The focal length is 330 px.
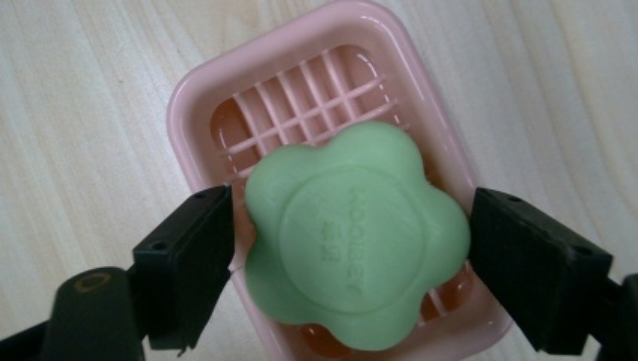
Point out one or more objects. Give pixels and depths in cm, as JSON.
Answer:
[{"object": "dish", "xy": [196, 98], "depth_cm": 10.6}]

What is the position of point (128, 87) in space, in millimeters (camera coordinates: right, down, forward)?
(-82, -40, 141)

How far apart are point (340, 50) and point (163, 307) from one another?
0.100 meters

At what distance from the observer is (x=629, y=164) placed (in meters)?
0.129

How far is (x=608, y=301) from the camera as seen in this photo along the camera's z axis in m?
0.060

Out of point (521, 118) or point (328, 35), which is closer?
point (328, 35)

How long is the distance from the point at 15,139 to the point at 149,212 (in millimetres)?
70

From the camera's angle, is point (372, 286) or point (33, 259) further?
point (33, 259)

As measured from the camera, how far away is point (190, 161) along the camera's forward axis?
0.346ft

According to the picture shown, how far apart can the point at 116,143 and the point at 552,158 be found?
183 mm

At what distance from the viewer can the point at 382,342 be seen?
0.289ft

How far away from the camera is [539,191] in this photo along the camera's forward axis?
0.434ft

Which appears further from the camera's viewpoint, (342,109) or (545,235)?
(342,109)

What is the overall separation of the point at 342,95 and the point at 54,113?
0.127 m

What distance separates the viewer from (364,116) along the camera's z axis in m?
0.120

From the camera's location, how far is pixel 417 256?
0.280 ft

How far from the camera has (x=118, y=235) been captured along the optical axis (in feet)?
0.469

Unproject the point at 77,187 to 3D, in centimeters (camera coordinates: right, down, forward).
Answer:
(-10.7, 0.3, 14.4)
